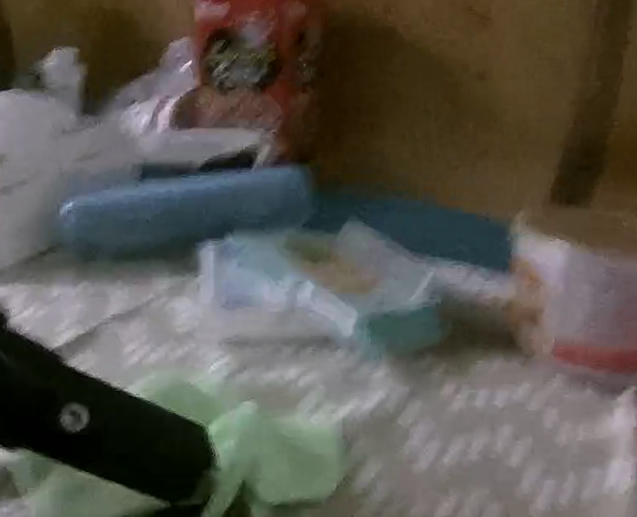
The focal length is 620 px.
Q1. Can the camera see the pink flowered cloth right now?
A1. no

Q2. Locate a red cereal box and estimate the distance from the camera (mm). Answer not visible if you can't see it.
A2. (260, 56), 479 millimetres

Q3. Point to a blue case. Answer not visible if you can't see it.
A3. (181, 210)

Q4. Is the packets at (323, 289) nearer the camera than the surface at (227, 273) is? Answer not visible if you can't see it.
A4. yes

